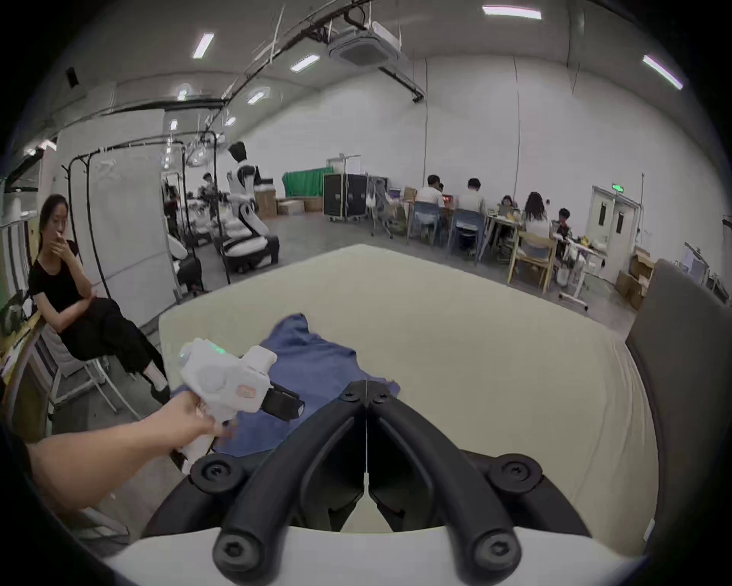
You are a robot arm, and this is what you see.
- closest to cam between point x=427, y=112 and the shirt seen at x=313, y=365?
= shirt seen at x=313, y=365
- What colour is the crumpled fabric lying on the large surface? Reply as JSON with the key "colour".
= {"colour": "blue"}
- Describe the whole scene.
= A large, high-walled indoor workspace is seen past a black gripper, with a broad cloth-covered surface in front that has a crumpled piece of fabric on it. A hand on the left holds a white handheld device, and a person sits on a stool nearby. In the background, several people sit around tables, and there are black and white robots, clothes racks and boxes.
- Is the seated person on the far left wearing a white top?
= No, it's black.
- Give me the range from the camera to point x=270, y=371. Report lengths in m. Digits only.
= 0.53
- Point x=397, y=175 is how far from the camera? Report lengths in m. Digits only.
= 5.99
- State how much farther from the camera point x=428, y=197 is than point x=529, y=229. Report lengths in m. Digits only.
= 1.09
